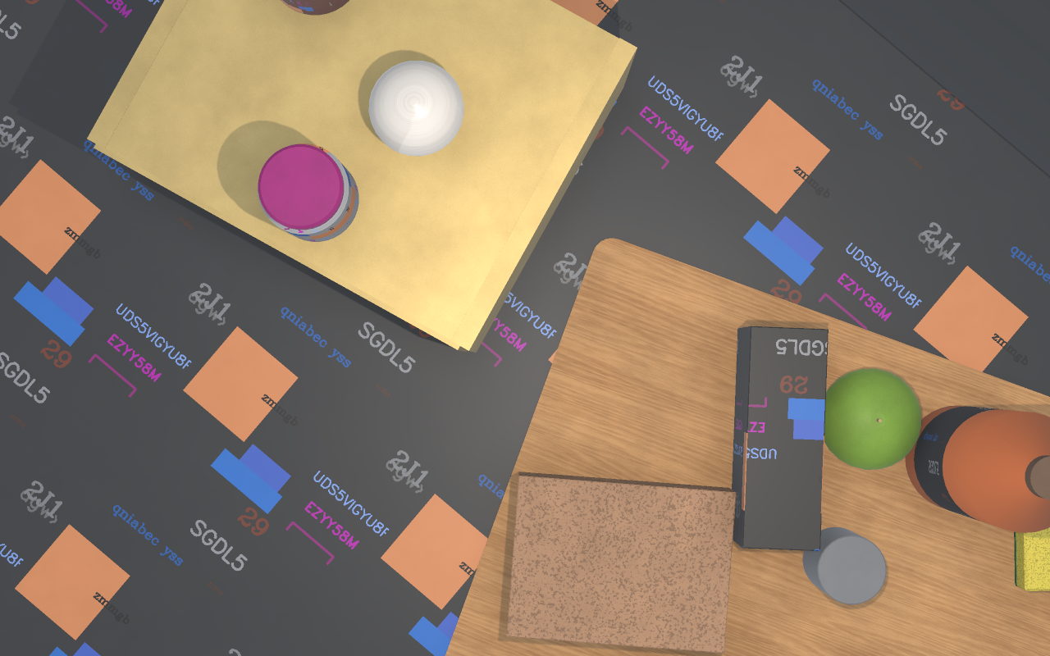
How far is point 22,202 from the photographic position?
173.4 cm

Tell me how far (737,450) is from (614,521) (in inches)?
4.75

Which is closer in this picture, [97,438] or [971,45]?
[97,438]

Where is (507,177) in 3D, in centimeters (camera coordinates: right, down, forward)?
(-1.3, -11.1, 151.8)

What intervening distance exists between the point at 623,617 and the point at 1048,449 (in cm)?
38.8

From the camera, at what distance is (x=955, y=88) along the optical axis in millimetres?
2048

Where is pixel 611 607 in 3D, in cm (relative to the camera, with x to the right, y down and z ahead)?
(7.0, 22.5, 166.2)

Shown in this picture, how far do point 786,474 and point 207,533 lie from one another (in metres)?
0.487

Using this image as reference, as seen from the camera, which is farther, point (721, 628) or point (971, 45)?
point (971, 45)

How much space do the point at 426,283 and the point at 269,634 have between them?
0.385 metres

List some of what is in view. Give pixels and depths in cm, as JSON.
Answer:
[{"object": "jar", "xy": [308, 193], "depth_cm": 140.4}, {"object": "box", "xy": [621, 562], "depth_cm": 166.2}]

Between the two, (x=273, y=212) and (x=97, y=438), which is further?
(x=97, y=438)

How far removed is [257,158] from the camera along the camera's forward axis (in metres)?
1.518

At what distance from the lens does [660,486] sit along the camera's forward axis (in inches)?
65.52

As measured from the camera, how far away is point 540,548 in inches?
65.46

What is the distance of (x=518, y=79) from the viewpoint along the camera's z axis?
1519 millimetres

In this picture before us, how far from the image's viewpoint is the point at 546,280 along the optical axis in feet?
5.684

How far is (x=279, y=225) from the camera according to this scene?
56.01 inches
